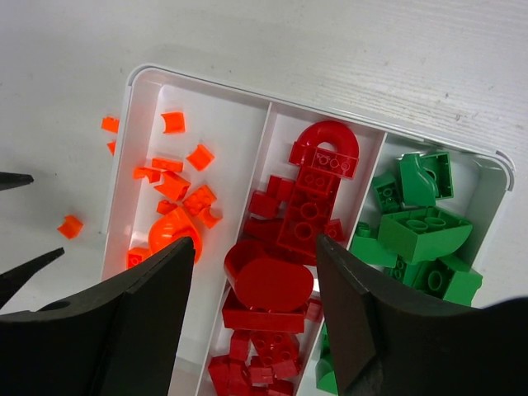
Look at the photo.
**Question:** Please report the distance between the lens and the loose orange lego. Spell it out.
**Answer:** thirty centimetres

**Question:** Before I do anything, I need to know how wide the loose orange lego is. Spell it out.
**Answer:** two centimetres

